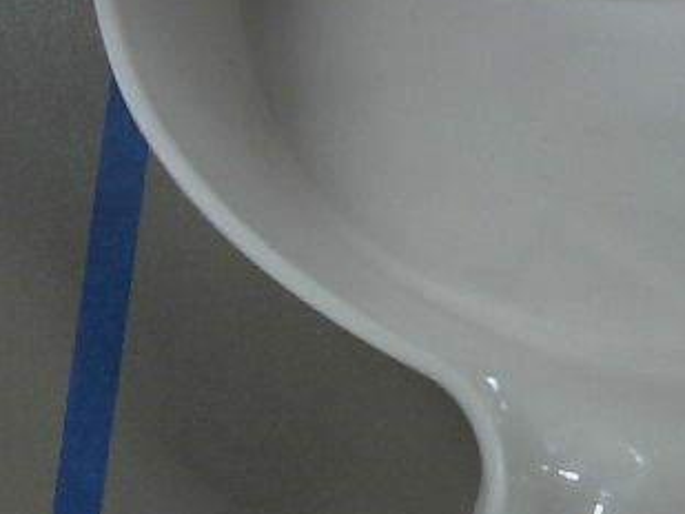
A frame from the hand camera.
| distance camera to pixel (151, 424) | 218mm |
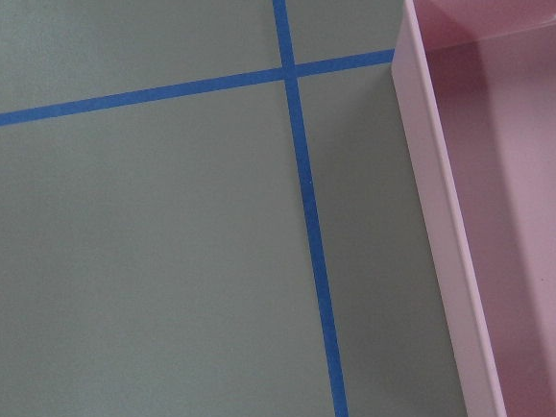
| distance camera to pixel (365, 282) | 342mm |
